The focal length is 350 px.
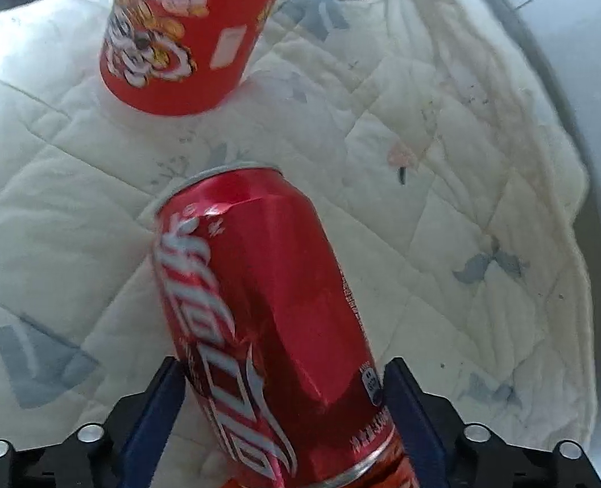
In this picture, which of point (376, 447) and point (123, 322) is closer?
point (376, 447)

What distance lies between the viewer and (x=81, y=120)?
140 mm

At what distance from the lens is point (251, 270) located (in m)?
0.10

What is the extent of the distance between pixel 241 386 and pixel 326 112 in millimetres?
169

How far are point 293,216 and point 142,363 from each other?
0.302ft

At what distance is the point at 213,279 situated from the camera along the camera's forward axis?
0.10 meters

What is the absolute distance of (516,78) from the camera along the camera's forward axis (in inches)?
5.80

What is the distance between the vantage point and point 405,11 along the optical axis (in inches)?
8.60

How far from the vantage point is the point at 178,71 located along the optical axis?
4.89 inches

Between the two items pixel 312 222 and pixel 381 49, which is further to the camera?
pixel 381 49

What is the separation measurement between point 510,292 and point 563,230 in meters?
0.08

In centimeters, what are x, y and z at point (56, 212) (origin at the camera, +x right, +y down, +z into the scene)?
(-10.8, -1.6, 12.8)

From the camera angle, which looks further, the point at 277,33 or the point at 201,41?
the point at 277,33

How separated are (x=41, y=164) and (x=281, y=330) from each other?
0.13 meters

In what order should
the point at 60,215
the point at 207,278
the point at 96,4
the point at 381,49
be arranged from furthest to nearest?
the point at 381,49, the point at 96,4, the point at 60,215, the point at 207,278

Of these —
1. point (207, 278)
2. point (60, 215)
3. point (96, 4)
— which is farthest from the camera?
point (96, 4)

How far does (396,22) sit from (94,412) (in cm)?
31.9

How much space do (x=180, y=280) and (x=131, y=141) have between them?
0.09 meters

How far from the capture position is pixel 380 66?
227 mm

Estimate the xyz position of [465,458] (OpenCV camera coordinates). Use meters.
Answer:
(0.040, 0.050, 0.065)

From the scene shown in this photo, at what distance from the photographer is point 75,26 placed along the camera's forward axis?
14.4cm

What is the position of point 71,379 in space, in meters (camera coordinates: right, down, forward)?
(-0.097, 0.056, 0.117)

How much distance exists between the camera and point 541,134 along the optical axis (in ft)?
0.49
